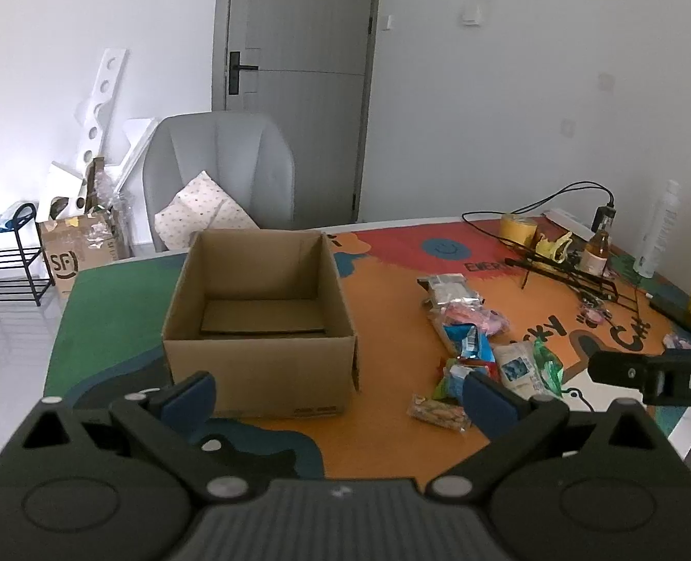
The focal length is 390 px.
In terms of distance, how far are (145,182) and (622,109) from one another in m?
1.358

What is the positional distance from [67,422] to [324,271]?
0.374m

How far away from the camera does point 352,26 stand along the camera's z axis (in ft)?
5.878

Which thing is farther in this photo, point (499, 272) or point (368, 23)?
point (368, 23)

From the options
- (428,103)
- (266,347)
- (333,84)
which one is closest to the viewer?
(266,347)

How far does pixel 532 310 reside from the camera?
53.7 cm

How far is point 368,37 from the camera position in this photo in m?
1.860

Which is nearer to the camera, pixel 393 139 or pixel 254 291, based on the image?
pixel 254 291

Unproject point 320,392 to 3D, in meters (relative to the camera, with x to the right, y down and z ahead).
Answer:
(-0.021, 0.095, 0.316)

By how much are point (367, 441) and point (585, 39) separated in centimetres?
117.5

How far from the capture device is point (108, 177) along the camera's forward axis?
153.0cm

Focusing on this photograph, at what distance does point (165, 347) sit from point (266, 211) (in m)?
0.952

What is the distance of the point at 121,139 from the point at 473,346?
6.305ft

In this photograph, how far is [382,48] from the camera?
1.816 meters

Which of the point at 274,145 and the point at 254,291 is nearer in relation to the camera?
the point at 254,291

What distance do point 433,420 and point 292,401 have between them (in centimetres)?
13.5

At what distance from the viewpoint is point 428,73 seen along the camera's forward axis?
1.516 metres

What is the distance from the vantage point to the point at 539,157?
3.540 ft

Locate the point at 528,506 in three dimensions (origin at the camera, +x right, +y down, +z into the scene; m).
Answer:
(0.030, 0.037, 0.050)

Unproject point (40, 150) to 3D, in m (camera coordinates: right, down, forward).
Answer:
(-1.549, -0.671, 1.410)

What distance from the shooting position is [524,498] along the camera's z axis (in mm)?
52

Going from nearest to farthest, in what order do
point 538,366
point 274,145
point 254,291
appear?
point 538,366 < point 254,291 < point 274,145

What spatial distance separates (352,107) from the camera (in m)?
2.053
